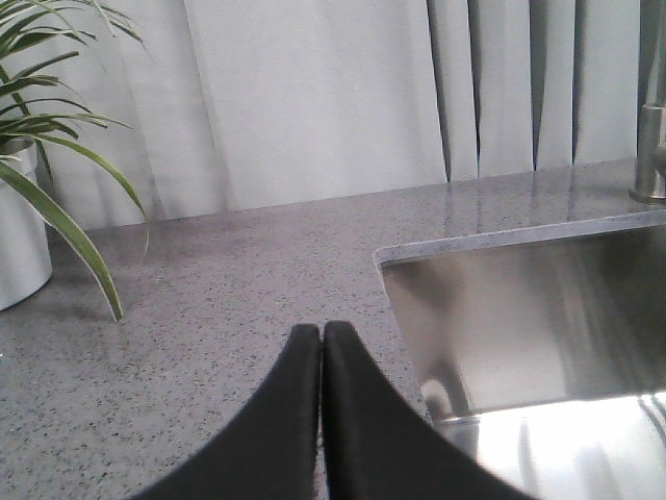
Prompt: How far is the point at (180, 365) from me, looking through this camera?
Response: 39.4 centimetres

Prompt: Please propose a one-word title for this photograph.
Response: Sink

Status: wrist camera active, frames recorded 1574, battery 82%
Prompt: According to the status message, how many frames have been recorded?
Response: 1574 frames

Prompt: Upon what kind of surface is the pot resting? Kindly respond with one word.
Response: Countertop

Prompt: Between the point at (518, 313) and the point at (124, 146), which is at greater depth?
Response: the point at (124, 146)

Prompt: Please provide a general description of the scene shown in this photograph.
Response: A speckled grey countertop holds a green, long-leaved plant in a white pot on the left, and a stainless steel sink basin is set into it on the right. A pale, vertically folded or panelled backdrop stands behind the counter. A dark, blurred shape appears in the foreground at the bottom of the view.

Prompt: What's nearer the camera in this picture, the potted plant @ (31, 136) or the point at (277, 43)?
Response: the potted plant @ (31, 136)

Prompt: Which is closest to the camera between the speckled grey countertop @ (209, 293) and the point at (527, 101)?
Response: the speckled grey countertop @ (209, 293)

